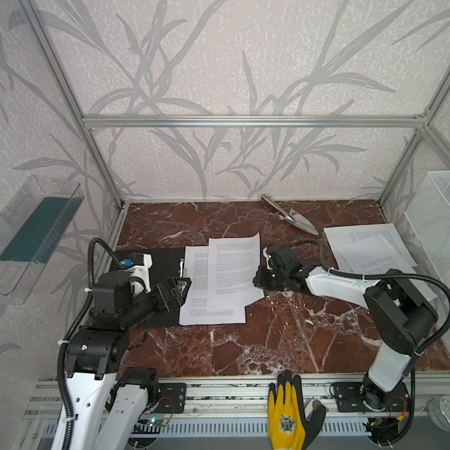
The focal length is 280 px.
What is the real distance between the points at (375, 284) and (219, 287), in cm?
56.1
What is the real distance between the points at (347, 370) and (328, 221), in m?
0.581
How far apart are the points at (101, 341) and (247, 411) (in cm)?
49.1
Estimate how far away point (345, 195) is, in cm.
127.7
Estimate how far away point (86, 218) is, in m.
1.038
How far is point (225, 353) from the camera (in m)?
0.836
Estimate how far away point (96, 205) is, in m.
1.104
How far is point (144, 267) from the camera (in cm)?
62.5
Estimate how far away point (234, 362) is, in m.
0.817
